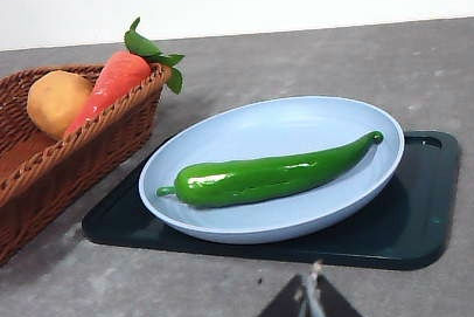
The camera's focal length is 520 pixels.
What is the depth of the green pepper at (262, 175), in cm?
38.4
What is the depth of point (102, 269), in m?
0.36
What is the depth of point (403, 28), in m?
0.70
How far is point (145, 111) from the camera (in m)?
0.49
